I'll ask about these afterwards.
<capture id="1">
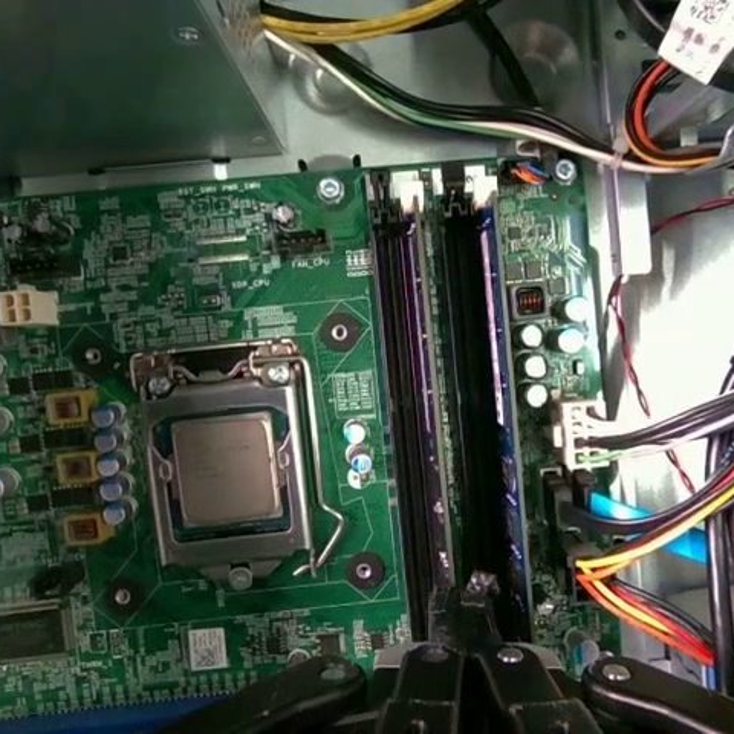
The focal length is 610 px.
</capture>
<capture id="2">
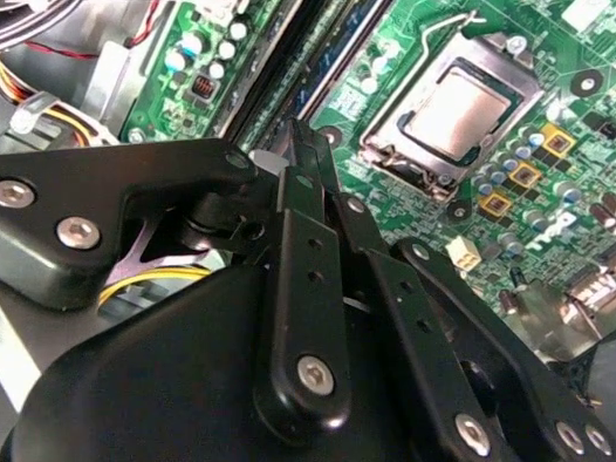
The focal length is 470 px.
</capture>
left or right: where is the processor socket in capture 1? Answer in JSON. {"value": "left"}
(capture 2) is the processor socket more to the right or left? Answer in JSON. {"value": "right"}
